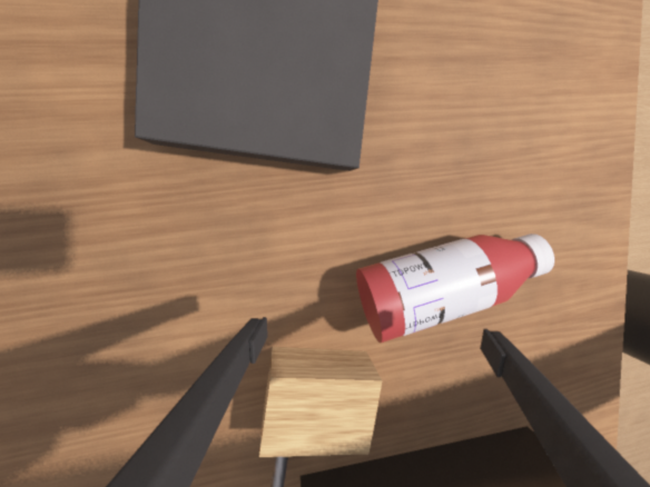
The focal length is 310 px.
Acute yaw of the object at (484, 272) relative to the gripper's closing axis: 16 degrees
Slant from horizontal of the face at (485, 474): 90 degrees
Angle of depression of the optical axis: 78 degrees
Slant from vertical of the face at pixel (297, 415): 90 degrees
